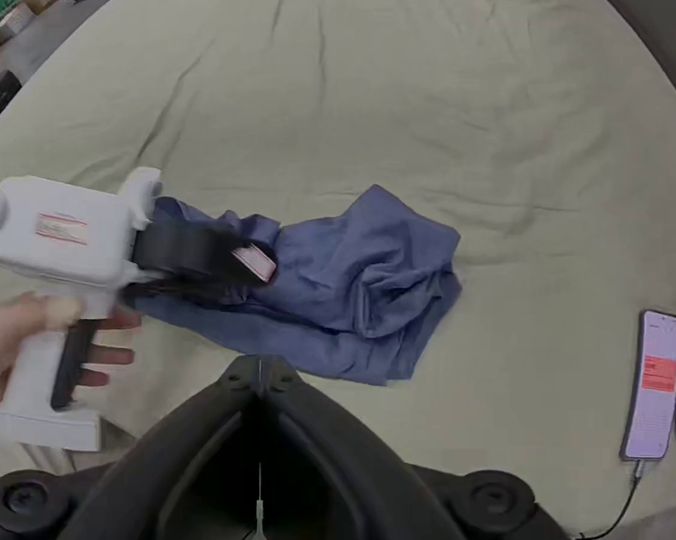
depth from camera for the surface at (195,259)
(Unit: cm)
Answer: 21.7 centimetres.
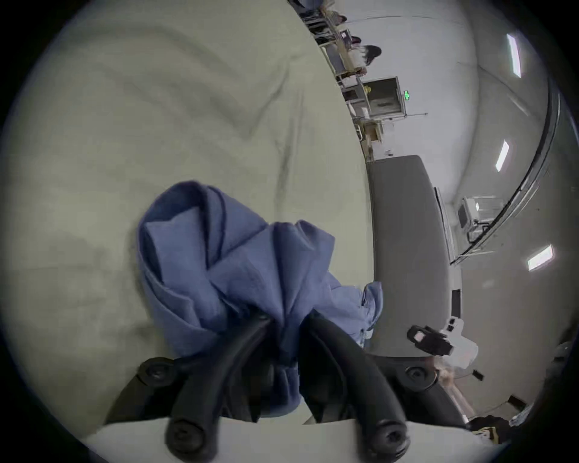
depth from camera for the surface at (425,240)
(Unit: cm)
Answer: 83.8 centimetres.
